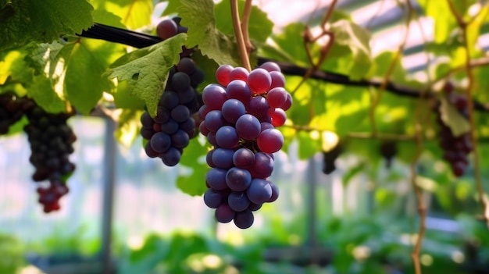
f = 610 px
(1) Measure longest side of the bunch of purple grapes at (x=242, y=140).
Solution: 150 mm or so.
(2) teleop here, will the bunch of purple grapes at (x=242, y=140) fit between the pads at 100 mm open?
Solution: Yes.
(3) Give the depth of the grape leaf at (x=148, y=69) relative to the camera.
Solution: 630 mm from the camera.
